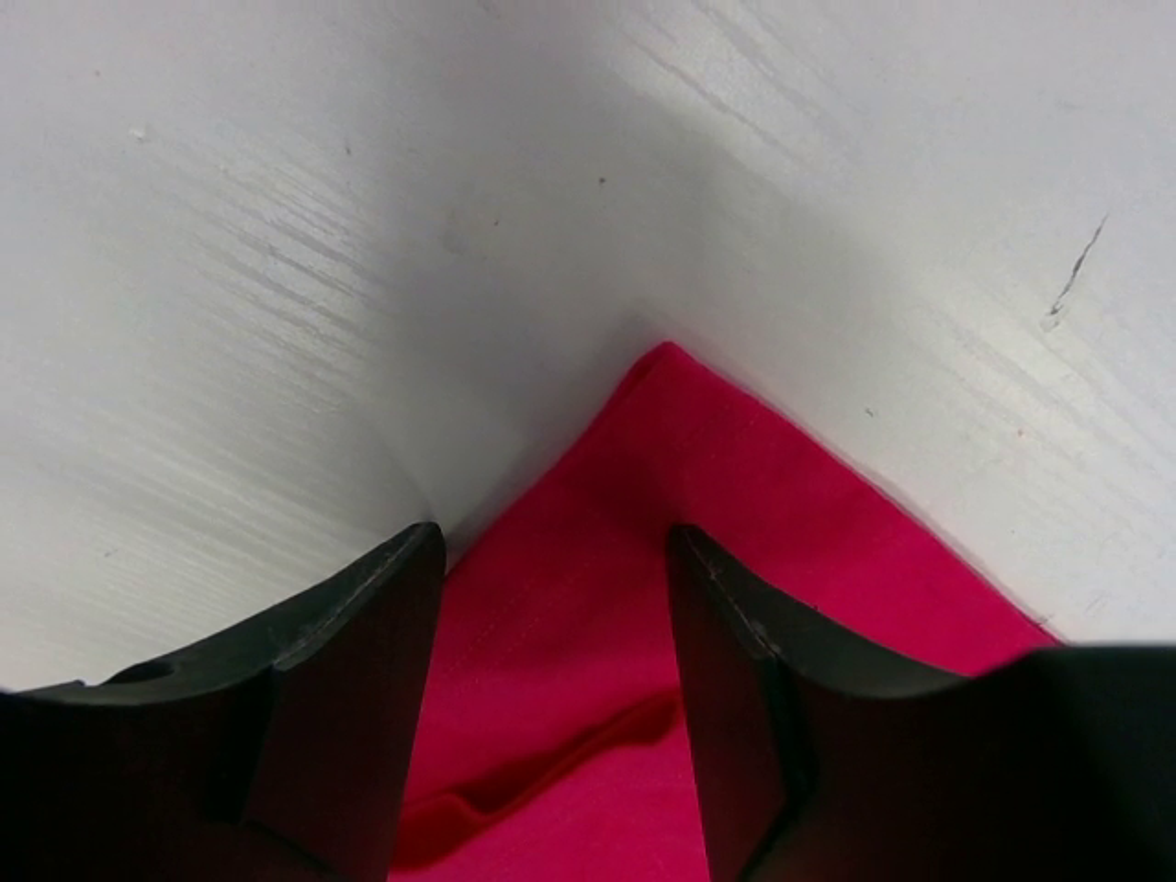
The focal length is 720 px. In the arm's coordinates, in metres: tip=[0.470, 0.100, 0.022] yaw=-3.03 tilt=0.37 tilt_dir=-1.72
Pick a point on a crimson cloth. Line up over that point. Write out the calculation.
Crimson cloth: at (548, 772)
Spot straight below the gripper: (553, 532)
Offset right in the picture ≈ -0.003 m
Offset up in the picture ≈ -0.076 m
Picture right, in the arm's axes = (cos(yaw), sin(yaw)) = (cos(-3.03), sin(-3.03)) = (-0.994, -0.111)
Picture up, in the arm's axes = (-sin(yaw), cos(yaw)) = (0.111, -0.994)
Move = offset right × picture right + offset up × picture up = -0.003 × (-0.994, -0.111) + (-0.076) × (0.111, -0.994) = (-0.005, 0.076) m
New position = tip + move = (0.470, 0.100) + (-0.005, 0.076) = (0.465, 0.176) m
Length of the move = √((-0.005)² + 0.076²) = 0.076 m
Lined up to begin with (within 0.02 m)? 0.076 ≥ 0.02, so no
